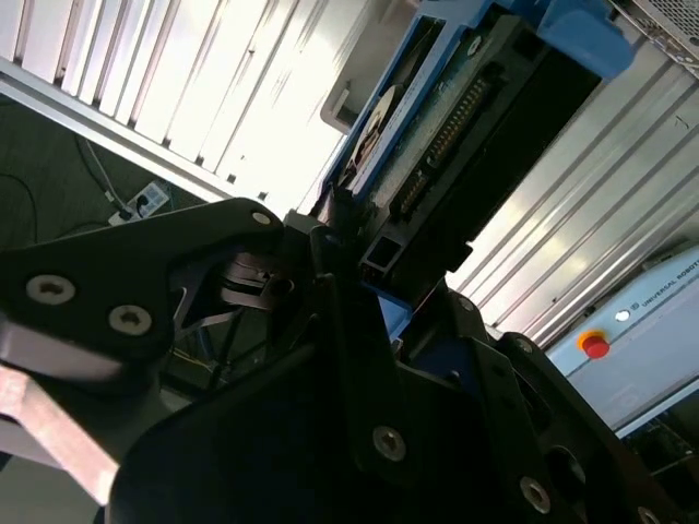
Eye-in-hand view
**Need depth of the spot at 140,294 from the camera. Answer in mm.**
roughly 73 millimetres

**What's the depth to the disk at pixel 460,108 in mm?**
roughly 100 millimetres

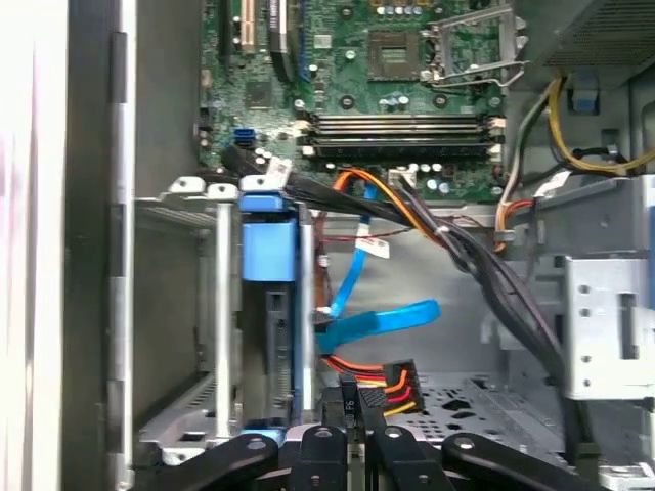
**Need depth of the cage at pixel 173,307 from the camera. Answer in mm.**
roughly 281 millimetres

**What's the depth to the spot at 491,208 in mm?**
roughly 327 millimetres

